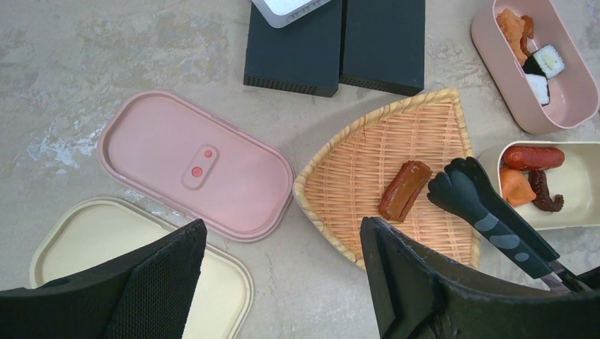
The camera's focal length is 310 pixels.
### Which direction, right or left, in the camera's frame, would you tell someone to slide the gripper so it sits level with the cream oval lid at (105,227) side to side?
left

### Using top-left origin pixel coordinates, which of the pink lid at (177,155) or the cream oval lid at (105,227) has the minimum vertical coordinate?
the pink lid

